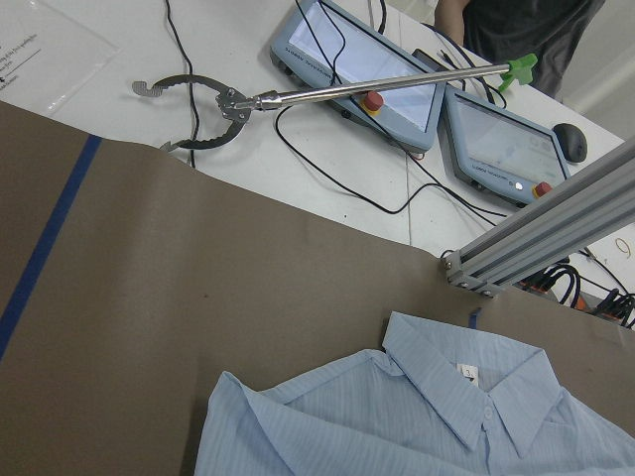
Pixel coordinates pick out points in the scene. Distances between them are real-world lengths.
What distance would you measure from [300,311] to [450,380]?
16.0 centimetres

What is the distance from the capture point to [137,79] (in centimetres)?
57.6

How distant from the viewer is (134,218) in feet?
1.213

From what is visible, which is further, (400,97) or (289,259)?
(400,97)

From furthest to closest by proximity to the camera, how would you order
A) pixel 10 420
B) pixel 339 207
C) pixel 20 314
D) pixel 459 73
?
pixel 459 73 → pixel 339 207 → pixel 20 314 → pixel 10 420

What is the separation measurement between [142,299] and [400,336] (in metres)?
0.227

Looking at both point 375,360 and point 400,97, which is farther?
point 400,97

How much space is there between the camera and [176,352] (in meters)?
0.336

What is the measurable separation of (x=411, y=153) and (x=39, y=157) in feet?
1.821

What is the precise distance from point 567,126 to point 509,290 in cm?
67.9

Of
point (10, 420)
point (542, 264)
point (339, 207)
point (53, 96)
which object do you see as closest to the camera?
point (10, 420)

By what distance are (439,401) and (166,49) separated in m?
0.553

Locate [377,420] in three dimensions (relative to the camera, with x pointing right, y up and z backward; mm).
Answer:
(50, -150, -384)

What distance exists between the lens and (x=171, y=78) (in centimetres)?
57.8

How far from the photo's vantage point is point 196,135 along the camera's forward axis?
0.573 m

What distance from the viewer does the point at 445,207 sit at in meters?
0.740

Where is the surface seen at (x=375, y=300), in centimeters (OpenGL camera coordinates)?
(5.5, -5.8, -44.3)

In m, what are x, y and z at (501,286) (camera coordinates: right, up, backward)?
(0.197, -0.049, -0.496)

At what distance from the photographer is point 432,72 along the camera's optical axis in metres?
0.779

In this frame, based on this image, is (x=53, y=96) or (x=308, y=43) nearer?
(x=53, y=96)

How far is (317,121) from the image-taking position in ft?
2.285

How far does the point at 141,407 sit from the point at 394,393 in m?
0.209

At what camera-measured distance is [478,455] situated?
0.413 metres
